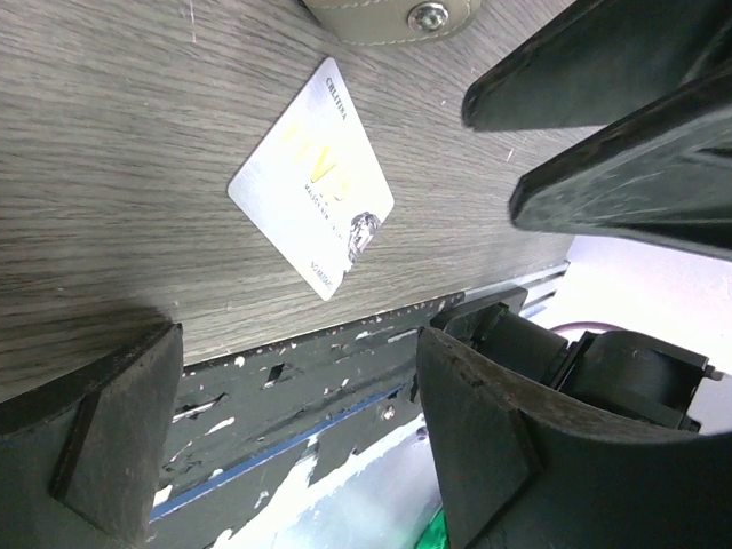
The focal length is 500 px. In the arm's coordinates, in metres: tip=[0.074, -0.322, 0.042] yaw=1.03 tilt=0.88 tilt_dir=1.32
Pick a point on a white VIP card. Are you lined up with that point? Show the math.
White VIP card: at (310, 191)
Spot straight below the gripper: (232, 297)
Error right in the image ≈ 0.038 m
Error up in the image ≈ 0.025 m
Image right, in the arm's axes = (cos(yaw), sin(yaw)) = (cos(1.03), sin(1.03)) = (0.515, 0.857)
Image up, in the arm's axes = (-sin(yaw), cos(yaw)) = (-0.857, 0.515)
Move = error right × image right + error up × image up = 0.038 × (0.515, 0.857) + 0.025 × (-0.857, 0.515) = (-0.002, 0.045) m
New position = tip + move = (0.074, -0.322) + (-0.002, 0.045) = (0.072, -0.277) m
Length of the move = √((-0.002)² + 0.045²) = 0.045 m
Lined up (within 0.02 m)? 0.045 ≥ 0.02, so no
